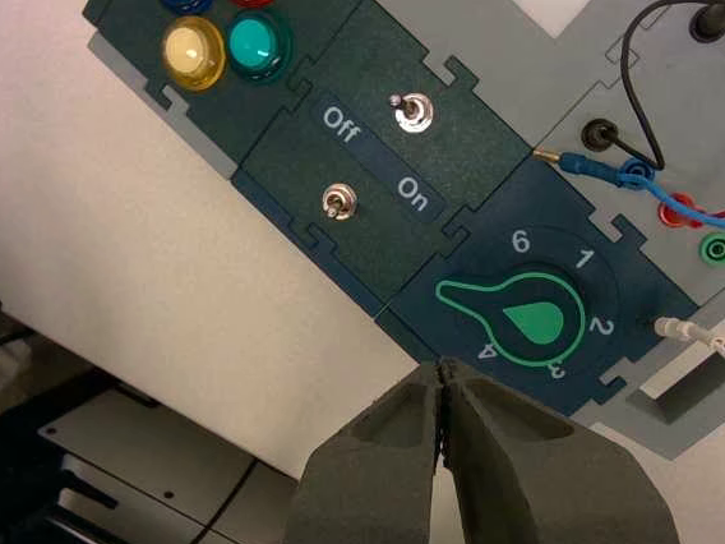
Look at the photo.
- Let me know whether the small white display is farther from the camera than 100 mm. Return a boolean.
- I can't spot any small white display.
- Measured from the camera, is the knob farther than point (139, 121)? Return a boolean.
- false
